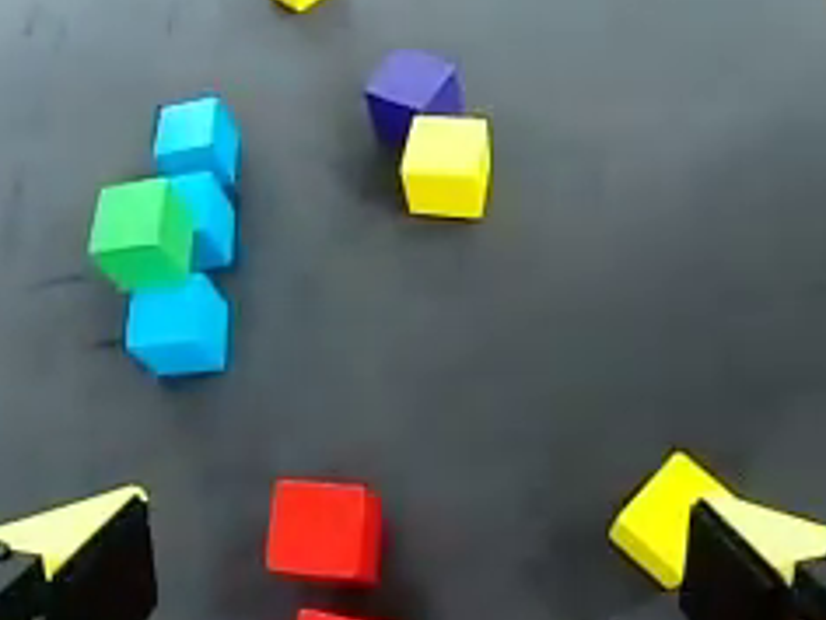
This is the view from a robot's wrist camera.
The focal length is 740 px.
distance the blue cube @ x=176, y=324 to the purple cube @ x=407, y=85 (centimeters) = 13.9
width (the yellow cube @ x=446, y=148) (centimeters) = 3.4
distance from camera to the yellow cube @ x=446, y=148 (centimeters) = 29.2
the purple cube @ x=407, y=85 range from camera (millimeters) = 313
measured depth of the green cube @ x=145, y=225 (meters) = 0.255
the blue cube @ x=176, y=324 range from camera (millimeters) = 266
